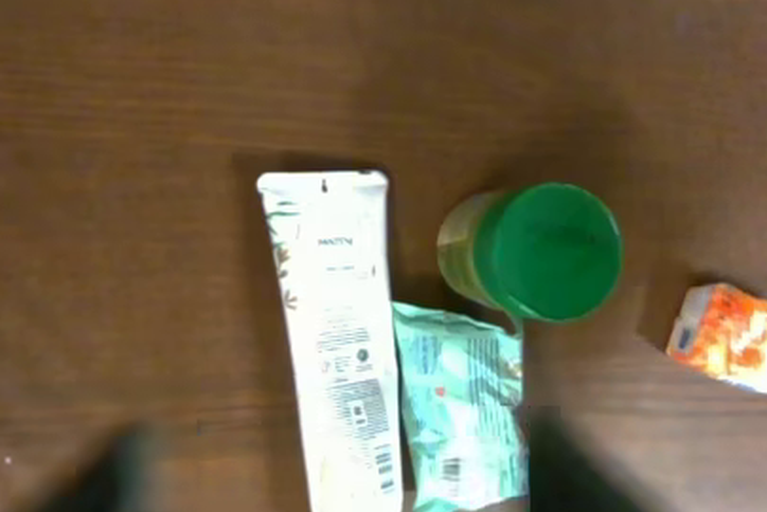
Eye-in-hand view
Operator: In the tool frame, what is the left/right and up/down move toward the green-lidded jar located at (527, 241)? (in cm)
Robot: The sideways and vertical offset from the gripper's axis to the green-lidded jar located at (527, 241) is 9.8 cm to the right and 5.9 cm down.
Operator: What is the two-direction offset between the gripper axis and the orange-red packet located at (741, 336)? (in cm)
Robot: Move 25.3 cm to the right and 14.5 cm down.
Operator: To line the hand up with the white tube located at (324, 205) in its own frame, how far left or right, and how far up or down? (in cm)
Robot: The sideways and vertical offset from the gripper's axis to the white tube located at (324, 205) is 0.3 cm to the right and 6.4 cm down.
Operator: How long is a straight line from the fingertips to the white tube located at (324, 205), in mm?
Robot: My estimate: 249 mm.
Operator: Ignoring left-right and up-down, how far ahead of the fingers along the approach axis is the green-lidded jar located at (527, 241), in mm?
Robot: 187 mm forward.
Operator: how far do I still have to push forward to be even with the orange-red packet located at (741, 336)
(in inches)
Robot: Approximately 9.1 in.
